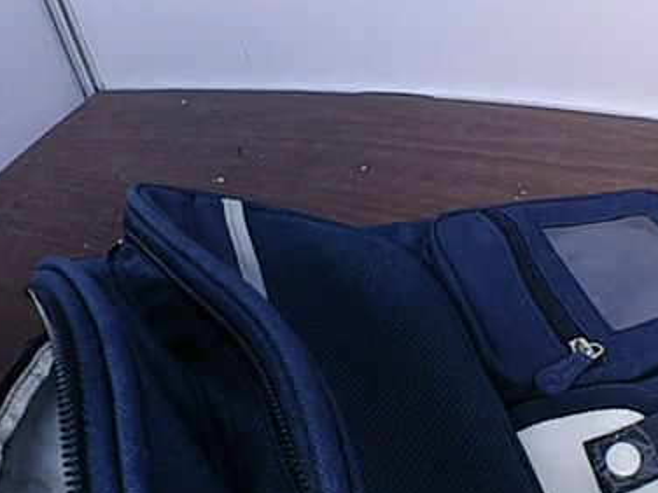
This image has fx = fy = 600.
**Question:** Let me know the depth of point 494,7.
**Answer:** 0.528m, roughly.

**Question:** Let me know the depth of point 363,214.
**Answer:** 0.473m, roughly.

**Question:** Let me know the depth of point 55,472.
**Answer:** 0.216m, roughly.

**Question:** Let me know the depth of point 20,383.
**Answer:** 0.231m, roughly.

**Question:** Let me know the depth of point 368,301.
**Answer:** 0.213m, roughly.

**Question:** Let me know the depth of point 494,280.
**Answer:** 0.274m, roughly.

